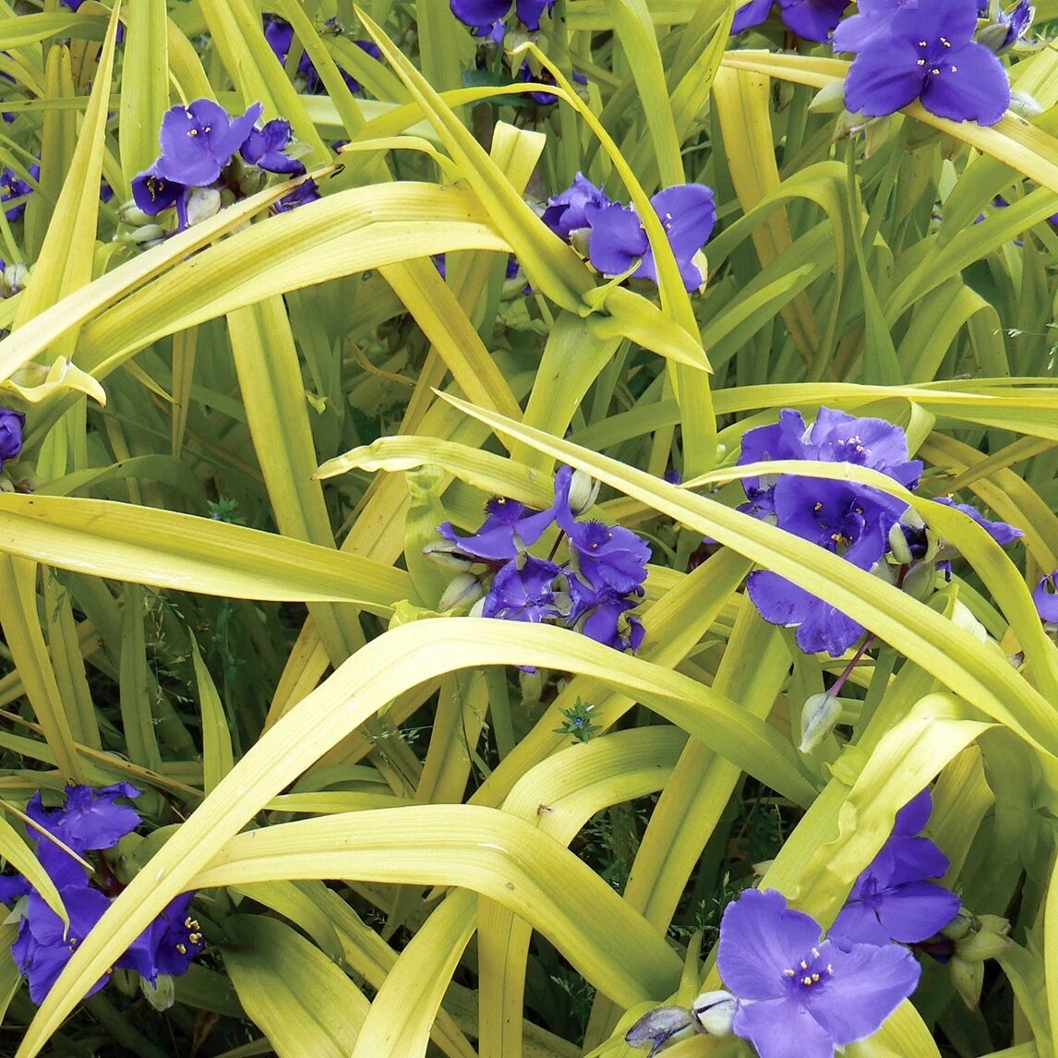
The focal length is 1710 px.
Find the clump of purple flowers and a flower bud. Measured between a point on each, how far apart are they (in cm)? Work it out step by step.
Clump of purple flowers: at (837, 515), depth: about 34.6 cm
Flower bud: at (818, 720), depth: about 34.0 cm
Difference in the image plane: about 4.1 cm
Depth difference = 34.6 - 34.0 = 0.6 cm
Distance = sqrt(difference in the image plane^2 + depth difference^2) = sqrt(4.1^2 + 0.6^2) = 4.1 cm
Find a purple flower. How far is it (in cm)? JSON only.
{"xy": [900, 886], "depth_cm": 34.7}
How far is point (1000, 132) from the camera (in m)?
0.42
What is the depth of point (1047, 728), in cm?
32.4
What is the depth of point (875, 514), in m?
0.34
